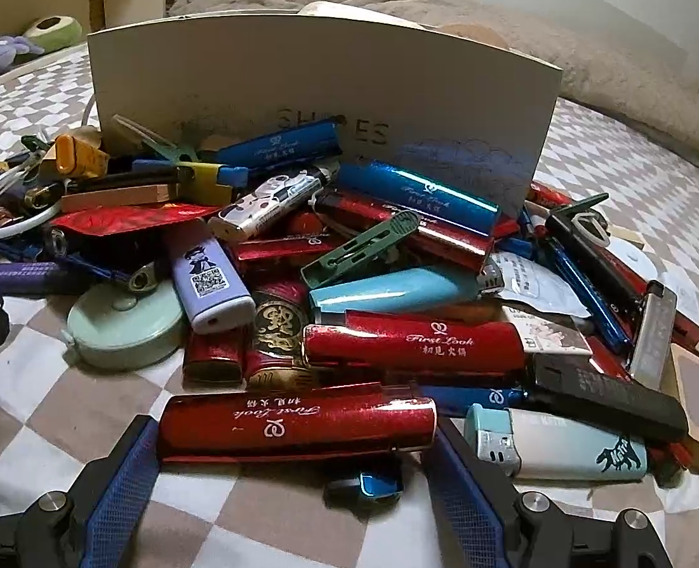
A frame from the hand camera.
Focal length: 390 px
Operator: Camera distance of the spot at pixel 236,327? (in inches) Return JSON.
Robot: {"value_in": 5.3}
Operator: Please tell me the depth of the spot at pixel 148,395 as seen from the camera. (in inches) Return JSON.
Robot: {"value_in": 4.5}
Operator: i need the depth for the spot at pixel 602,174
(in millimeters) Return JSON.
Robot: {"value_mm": 433}
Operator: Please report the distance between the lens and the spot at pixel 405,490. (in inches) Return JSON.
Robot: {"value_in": 4.1}
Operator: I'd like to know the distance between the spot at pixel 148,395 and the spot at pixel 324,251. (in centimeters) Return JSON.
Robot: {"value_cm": 9.1}
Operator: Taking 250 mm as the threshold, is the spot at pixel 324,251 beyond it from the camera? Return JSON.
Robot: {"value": false}
